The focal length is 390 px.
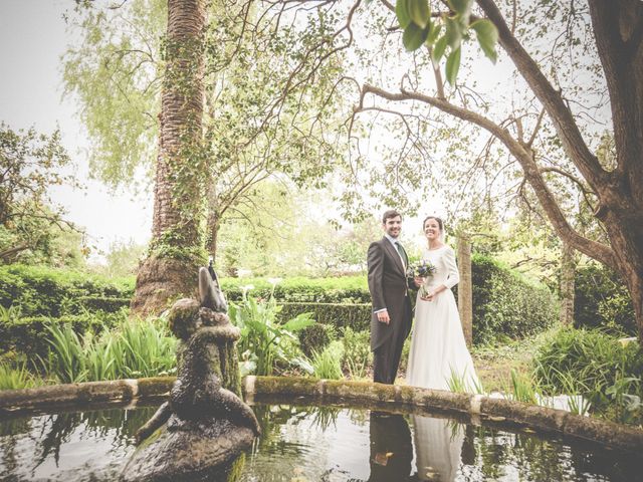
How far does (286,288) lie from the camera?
12086 millimetres

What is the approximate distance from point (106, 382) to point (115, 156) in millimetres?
11191

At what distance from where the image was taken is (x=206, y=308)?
2252mm

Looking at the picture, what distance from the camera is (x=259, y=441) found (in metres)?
2.30

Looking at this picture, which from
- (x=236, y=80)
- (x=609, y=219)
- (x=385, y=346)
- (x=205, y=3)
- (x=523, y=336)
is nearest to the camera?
(x=609, y=219)

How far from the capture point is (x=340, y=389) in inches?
122

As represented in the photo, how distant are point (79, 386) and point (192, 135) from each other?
336cm

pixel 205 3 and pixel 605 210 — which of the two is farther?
pixel 205 3

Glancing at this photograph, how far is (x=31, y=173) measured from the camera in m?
9.33

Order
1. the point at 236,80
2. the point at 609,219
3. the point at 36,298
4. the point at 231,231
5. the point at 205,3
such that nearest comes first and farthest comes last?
1. the point at 609,219
2. the point at 236,80
3. the point at 205,3
4. the point at 36,298
5. the point at 231,231

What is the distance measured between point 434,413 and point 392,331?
5.41 ft

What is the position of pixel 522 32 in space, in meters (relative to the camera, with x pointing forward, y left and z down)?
(6.20, -3.19, -3.30)

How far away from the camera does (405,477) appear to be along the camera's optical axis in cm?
188

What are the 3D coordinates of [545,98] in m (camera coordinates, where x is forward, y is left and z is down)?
(4.08, -2.33, -1.48)

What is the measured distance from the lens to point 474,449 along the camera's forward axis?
2199 mm

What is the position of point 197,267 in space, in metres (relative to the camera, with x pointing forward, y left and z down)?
(6.26, 1.98, 0.43)

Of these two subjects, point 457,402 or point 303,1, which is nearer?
point 457,402

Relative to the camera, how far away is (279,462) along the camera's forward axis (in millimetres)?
2039

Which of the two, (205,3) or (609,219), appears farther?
(205,3)

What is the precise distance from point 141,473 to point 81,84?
13.0 m

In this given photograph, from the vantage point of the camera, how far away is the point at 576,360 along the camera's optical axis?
503cm

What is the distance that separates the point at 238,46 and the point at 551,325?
16.4 metres

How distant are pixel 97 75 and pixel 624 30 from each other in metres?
12.8
